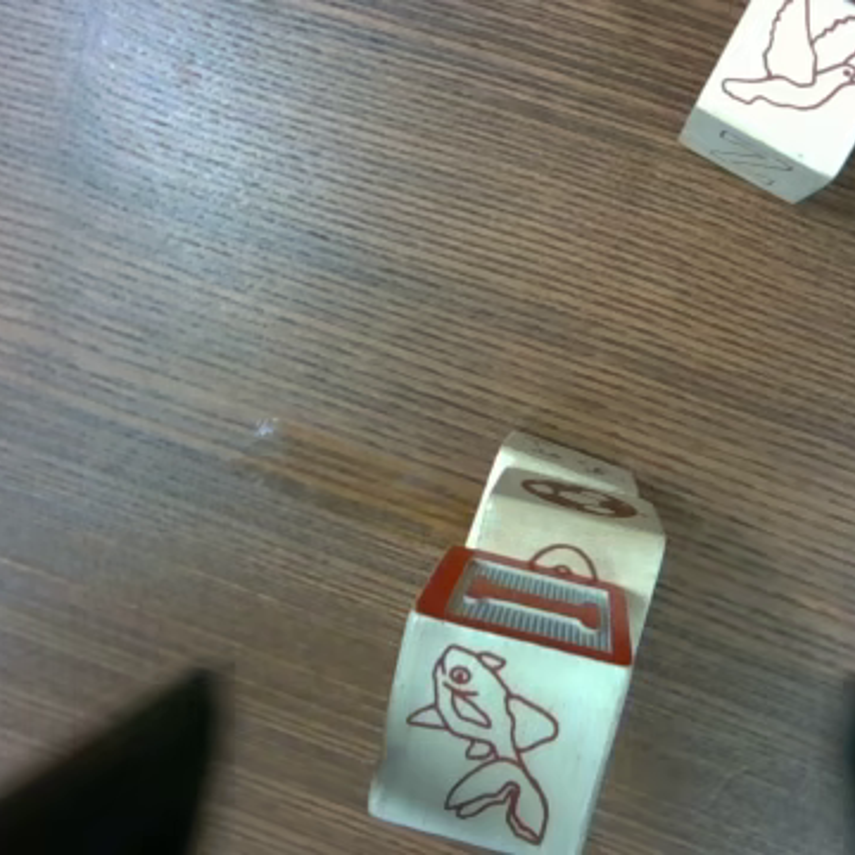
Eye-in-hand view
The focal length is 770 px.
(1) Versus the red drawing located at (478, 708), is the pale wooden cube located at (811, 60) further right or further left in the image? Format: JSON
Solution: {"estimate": "right"}
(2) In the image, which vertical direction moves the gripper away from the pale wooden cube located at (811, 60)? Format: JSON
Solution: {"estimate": "down"}
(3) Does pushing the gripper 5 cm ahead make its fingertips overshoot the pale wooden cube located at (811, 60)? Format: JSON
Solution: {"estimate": false}
